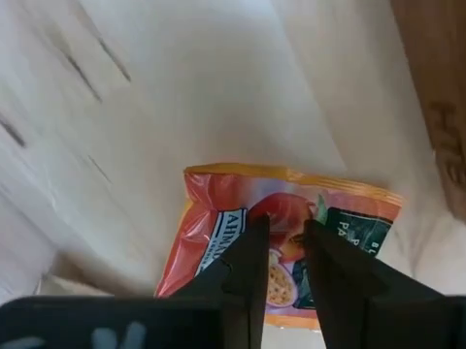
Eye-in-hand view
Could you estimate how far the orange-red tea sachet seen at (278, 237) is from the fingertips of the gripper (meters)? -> Approximately 0.010 meters.
